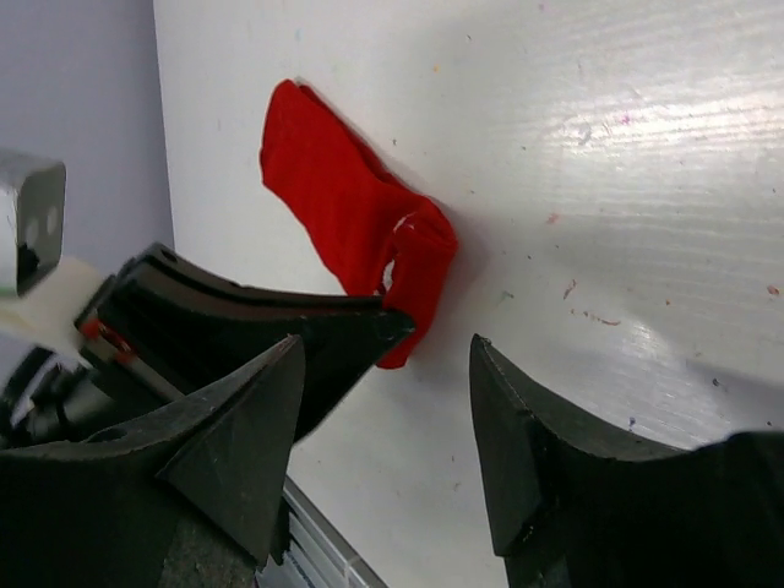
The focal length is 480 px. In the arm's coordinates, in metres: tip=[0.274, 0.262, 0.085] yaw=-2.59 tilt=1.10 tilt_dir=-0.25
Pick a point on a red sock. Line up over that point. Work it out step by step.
Red sock: pixel (365, 223)
Going straight down, the gripper lands at: (539, 317)
Gap right in the image ≈ -0.100 m
Gap up in the image ≈ 0.034 m
Image right, in the arm's axes = (cos(yaw), sin(yaw)) = (cos(-2.59), sin(-2.59)) = (-0.852, -0.524)
Image up, in the arm's axes = (-sin(yaw), cos(yaw)) = (0.524, -0.852)
Move = gap right × image right + gap up × image up = -0.100 × (-0.852, -0.524) + 0.034 × (0.524, -0.852) = (0.103, 0.023) m
Goal = tip + move = (0.274, 0.262) + (0.103, 0.023) = (0.377, 0.285) m
Length of the move = √(0.103² + 0.023²) = 0.106 m
Lined up before moving (within 0.02 m)? 0.106 ≥ 0.02, so no
